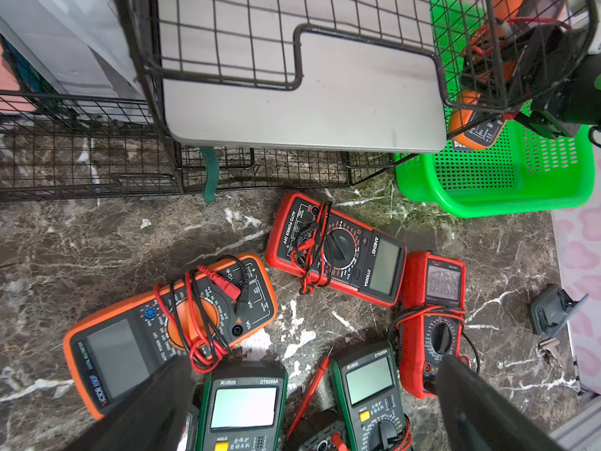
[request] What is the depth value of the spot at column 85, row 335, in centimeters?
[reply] Around 22.2 centimeters
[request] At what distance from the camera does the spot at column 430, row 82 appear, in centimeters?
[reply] Around 21.0 centimeters
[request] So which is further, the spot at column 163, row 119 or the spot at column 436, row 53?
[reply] The spot at column 436, row 53
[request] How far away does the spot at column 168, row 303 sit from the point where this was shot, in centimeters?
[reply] Around 24.2 centimeters
